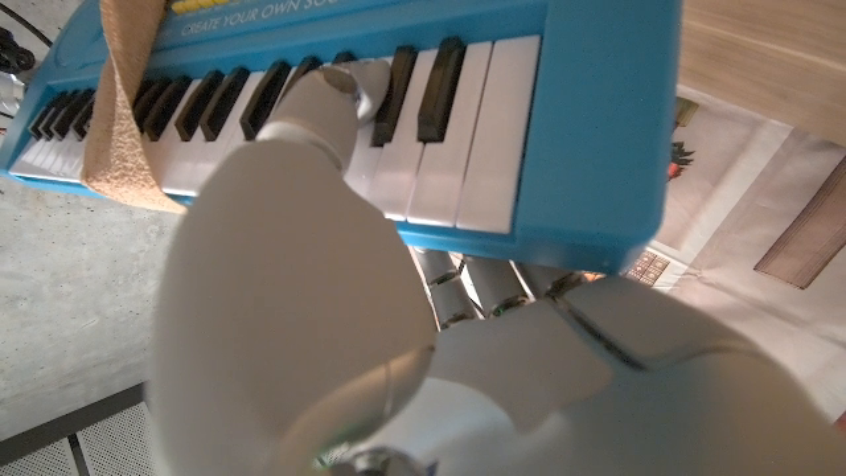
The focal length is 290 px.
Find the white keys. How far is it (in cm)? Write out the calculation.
Position in the image: (442, 169)
Opposite edges: (430, 223), (469, 45)
Size in the image = sqrt((469 - 430)^2 + (223 - 45)^2) = 182 px
Physical size ≈ 5.8 cm
Depth = focal length * physical size / size in the image = 290 * 5.8 / 182 = 9.2 cm
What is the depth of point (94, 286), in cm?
81.2
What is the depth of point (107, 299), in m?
0.859
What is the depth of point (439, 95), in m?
0.091
